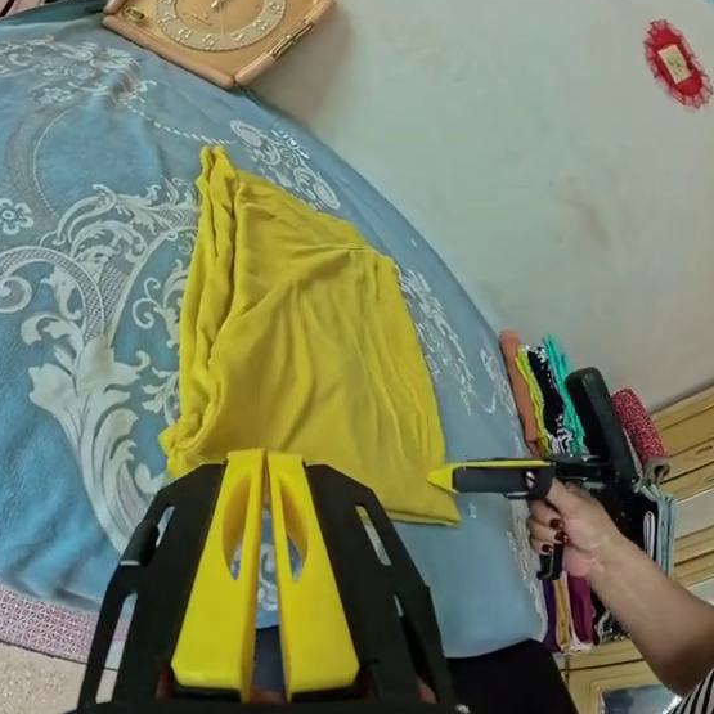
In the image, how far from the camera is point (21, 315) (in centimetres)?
17.5

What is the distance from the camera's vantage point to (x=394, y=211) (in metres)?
1.142

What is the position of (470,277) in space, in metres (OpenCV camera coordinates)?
(0.437, -0.317, 1.404)

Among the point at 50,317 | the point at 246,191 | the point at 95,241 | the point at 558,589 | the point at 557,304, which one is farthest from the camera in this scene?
the point at 557,304

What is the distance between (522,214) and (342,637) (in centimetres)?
142.2

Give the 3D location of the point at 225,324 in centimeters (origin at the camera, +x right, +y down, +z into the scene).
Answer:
(-9.8, -2.8, 26.7)

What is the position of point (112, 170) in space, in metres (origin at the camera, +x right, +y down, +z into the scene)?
(-0.248, -0.230, 0.326)

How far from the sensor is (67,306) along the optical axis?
0.683 ft

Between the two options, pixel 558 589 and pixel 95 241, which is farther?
pixel 558 589

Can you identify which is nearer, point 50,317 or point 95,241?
point 50,317

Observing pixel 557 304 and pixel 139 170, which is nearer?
pixel 139 170

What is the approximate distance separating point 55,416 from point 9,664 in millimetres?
706

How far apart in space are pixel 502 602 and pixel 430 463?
31.9 centimetres

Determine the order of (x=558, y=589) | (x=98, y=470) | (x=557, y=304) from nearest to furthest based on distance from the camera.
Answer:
(x=98, y=470)
(x=558, y=589)
(x=557, y=304)

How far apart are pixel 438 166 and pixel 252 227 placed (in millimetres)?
931

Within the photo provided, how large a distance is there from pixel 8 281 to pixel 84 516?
181mm

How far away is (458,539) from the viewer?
486 mm

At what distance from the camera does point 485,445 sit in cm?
75.4

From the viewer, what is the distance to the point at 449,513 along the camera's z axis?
0.472 m

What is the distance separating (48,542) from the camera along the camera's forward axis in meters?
0.128

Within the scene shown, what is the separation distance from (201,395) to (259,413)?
48 mm

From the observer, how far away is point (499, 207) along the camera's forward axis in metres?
1.208

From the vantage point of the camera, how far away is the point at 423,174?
114.0cm
